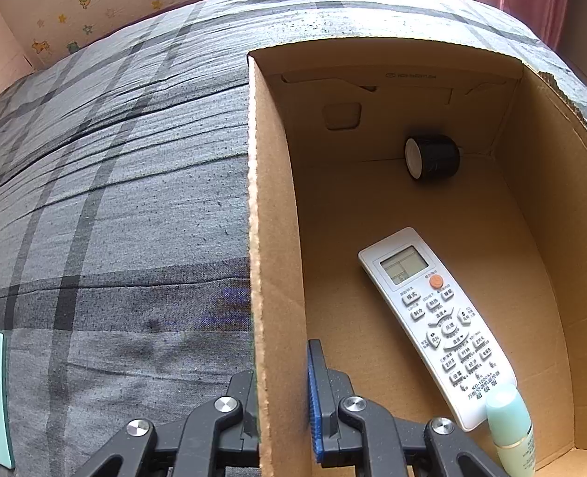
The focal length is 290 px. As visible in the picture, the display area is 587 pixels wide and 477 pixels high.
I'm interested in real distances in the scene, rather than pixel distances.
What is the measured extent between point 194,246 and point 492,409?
0.230 meters

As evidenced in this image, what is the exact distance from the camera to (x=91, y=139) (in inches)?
12.96

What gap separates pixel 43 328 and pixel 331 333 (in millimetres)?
268

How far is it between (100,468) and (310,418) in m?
0.070

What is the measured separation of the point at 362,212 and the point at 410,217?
38mm

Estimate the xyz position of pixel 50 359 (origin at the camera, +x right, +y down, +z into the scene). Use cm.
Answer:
(-22.2, 10.1, 17.3)

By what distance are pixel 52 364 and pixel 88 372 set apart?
52 millimetres

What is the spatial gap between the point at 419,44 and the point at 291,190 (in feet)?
0.466

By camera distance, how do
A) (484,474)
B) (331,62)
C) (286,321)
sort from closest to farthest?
(484,474) → (286,321) → (331,62)

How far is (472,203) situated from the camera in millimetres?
208

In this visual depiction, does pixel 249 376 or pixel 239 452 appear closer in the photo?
pixel 239 452

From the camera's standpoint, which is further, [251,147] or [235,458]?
[251,147]

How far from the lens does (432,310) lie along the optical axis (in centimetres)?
15.4

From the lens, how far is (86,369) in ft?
0.558

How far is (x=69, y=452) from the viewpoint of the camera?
0.130 metres

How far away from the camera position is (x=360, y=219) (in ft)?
0.693

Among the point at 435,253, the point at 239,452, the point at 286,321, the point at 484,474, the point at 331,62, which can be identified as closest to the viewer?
the point at 484,474

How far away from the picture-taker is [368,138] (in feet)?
0.728

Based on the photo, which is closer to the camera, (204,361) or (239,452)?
(239,452)

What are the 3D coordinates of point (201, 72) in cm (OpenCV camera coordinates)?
(-13.6, -25.7, 36.9)

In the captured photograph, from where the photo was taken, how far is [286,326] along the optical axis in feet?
0.290

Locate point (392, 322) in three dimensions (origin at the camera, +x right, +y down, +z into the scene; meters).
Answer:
(0.065, 0.053, 0.172)

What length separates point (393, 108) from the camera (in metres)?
0.198
